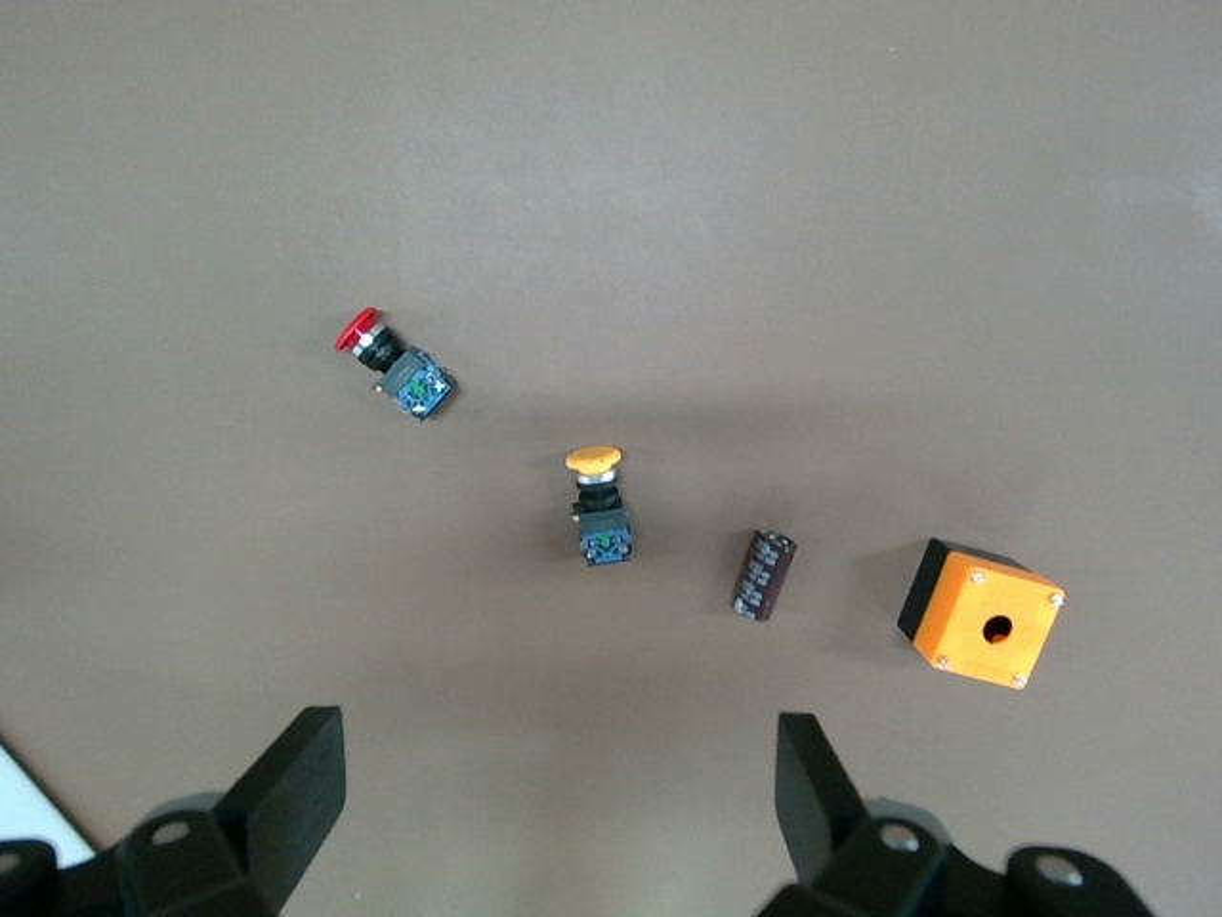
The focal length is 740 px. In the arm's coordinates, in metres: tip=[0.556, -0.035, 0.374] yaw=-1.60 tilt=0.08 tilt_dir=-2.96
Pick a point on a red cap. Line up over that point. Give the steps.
Red cap: at (367, 316)
Going straight down, the gripper lands at: (587, 446)
Gap right in the image ≈ -0.143 m
Gap up in the image ≈ 0.093 m
Image right, in the arm's axes = (cos(yaw), sin(yaw)) = (cos(-1.60), sin(-1.60)) = (-0.029, -1.000)
Image up, in the arm's axes = (-sin(yaw), cos(yaw)) = (1.000, -0.029)
Move = gap right × image right + gap up × image up = -0.143 × (-0.029, -1.000) + 0.093 × (1.000, -0.029) = (0.097, 0.140) m
New position = tip + move = (0.556, -0.035) + (0.097, 0.140) = (0.653, 0.105) m
Length of the move = √(0.097² + 0.140²) = 0.170 m
Lined up already (within 0.02 m)? 0.170 ≥ 0.02, so no
